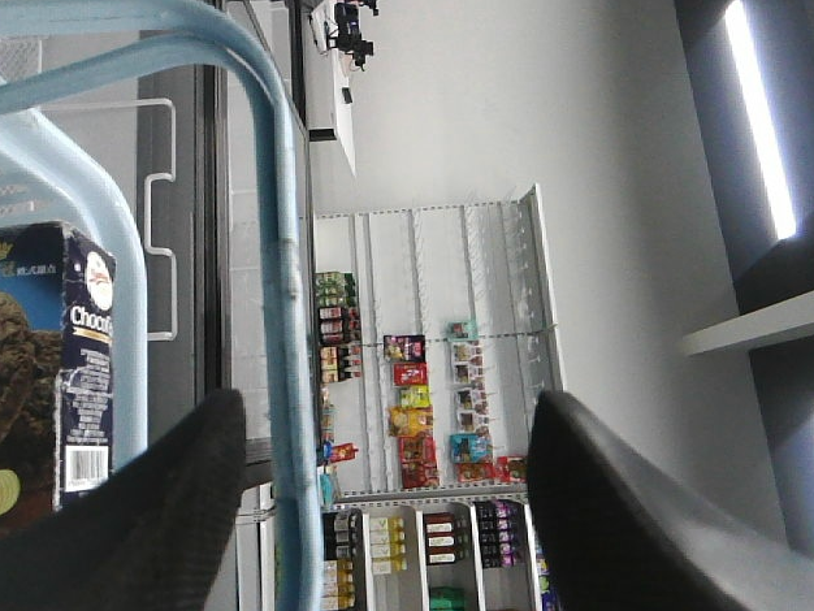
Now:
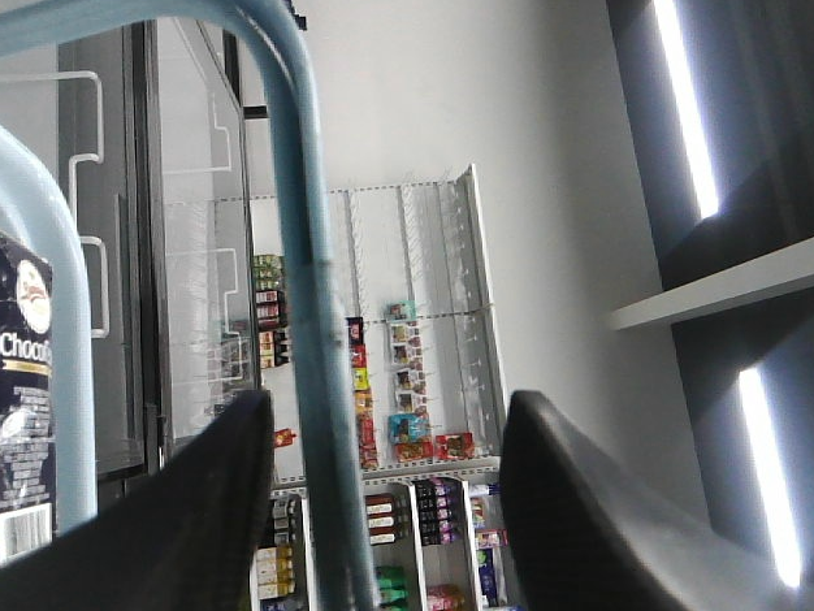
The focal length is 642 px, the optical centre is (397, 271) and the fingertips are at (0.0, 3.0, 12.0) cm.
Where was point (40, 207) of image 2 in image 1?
[108, 211]
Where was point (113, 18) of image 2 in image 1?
[159, 64]
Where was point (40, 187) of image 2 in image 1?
[108, 195]
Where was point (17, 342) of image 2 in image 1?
[85, 314]
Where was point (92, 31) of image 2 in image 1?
[157, 69]
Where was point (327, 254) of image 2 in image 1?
[288, 234]
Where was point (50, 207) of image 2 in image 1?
[115, 211]
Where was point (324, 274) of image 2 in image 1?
[286, 249]
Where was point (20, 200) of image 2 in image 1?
[92, 205]
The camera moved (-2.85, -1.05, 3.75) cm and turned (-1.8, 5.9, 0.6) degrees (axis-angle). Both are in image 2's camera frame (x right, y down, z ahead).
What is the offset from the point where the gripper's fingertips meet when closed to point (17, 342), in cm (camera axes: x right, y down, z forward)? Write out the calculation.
Same point in image 1: (85, 314)
Lens distortion: small
Corrected for the turn = (85, 314) rotated by (1.8, -5.9, -0.6) degrees = (0, 299)
Parallax in y = 299 - 342 = -43 px
Pixels from centre = 299 - 271 = 28 px
Depth = (focal length · move down - pixels from centre · move ahead) / parallax = (642 · (-1.05) - 28 · 3.75) / (-43) = (-674.1 - 105) / (-43) = -779.1 / (-43) = 18.1 cm
Right of the camera = (x - centre x) · depth / focal length = (17 - 397) · 18.1 / 642 = -10.7 cm
Down from the camera = (y - centre y) · depth / focal length = (342 - 271) · 18.1 / 642 = 2.0 cm
From the fingertips = (right, down, depth) - fingertips = (-10.7, 2.0, 18.1) - (0.0, 3.0, 12.0) = (-10.7, -1.0, 6.1) cm
If I closed now, would that point be between the fingertips? no
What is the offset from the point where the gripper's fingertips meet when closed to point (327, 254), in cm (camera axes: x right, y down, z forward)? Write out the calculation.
Same point in image 1: (288, 234)
Lens distortion: small
Corrected for the turn = (288, 234) rotated by (1.8, -5.9, -0.6) degrees = (218, 214)
Parallax in x = 218 - 327 = -109 px
Pixels from centre = 218 - 397 = -179 px
Depth = (focal length · move right - pixels from centre · move ahead) / parallax = (642 · (-2.85) - (-179) · 3.75) / (-109) = (-1829.7 - (-671.25)) / (-109) = -1158.45 / (-109) = 10.6 cm
Right of the camera = (x - centre x) · depth / focal length = (327 - 397) · 10.6 / 642 = -1.2 cm
Down from the camera = (y - centre y) · depth / focal length = (254 - 271) · 10.6 / 642 = -0.3 cm
From the fingertips = (right, down, depth) - fingertips = (-1.2, -0.3, 10.6) - (0.0, 3.0, 12.0) = (-1.2, -3.3, -1.4) cm
If I closed now, would that point be between the fingertips? no
